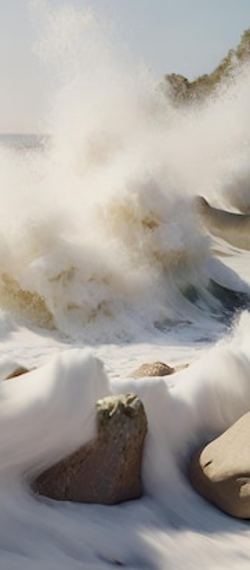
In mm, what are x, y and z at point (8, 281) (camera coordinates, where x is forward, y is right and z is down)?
(10619, -1347, -40)

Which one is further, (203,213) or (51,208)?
(203,213)

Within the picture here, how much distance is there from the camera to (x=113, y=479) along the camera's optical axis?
2.44 meters

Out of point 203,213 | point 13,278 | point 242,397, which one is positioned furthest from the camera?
point 203,213

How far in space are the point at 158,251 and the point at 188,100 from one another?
72.4ft

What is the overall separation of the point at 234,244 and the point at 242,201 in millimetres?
4313

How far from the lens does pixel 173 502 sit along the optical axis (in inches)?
101

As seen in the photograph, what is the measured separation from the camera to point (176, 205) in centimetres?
1202

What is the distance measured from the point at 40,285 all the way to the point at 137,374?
17.8ft

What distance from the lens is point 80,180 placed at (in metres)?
13.4

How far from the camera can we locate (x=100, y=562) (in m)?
2.14

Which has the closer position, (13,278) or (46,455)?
(46,455)

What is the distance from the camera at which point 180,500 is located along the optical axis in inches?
102

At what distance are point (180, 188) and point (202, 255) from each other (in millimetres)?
946

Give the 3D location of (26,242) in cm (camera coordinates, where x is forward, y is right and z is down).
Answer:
(1083, -116, -50)

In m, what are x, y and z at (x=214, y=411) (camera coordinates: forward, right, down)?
(2.91, 0.28, 0.40)

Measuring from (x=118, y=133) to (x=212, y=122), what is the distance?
10.3 m

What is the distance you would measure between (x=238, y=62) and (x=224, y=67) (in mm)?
1306

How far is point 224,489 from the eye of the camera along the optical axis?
101 inches

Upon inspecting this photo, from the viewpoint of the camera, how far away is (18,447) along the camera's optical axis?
2320 millimetres

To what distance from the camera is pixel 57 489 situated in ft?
7.64

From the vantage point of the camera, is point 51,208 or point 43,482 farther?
point 51,208

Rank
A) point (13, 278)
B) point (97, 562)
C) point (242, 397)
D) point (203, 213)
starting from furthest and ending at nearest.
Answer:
point (203, 213) > point (13, 278) > point (242, 397) > point (97, 562)
